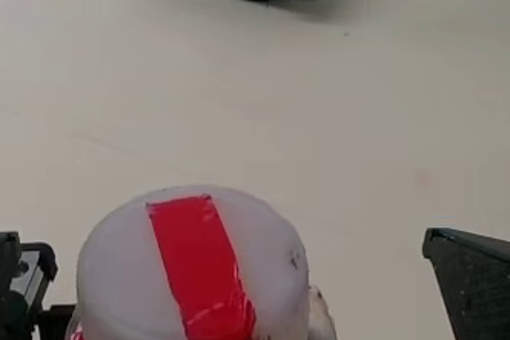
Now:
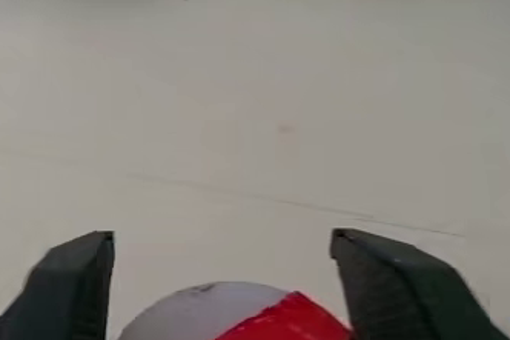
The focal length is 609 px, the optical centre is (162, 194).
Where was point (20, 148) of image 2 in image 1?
[153, 156]
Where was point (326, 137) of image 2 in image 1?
[472, 197]
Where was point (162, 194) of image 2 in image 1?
hidden
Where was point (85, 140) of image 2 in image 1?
[216, 159]
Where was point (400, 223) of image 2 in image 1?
out of view
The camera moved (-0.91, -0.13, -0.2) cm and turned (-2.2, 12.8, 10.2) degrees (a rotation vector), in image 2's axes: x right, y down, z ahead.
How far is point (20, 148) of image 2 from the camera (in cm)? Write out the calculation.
Match in image 1: (153, 156)
Lens distortion: small
With the camera's turn undone = (153, 156) rotated by (2.2, -12.8, -10.2) degrees = (6, 146)
Shift in x = 6 - 20 = -14 px
Pixels from centre = 6 - 162 = -156 px
Depth = (focal length * move right - pixels from centre * move ahead) / shift = (609 * (-0.91) - (-156) * (-0.2)) / (-14) = (-554.19 - 31.2) / (-14) = -585.39 / (-14) = 41.8 cm
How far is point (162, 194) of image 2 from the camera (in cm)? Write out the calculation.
Match in image 1: hidden, so can't triangulate
Estimated depth: about 36.9 cm
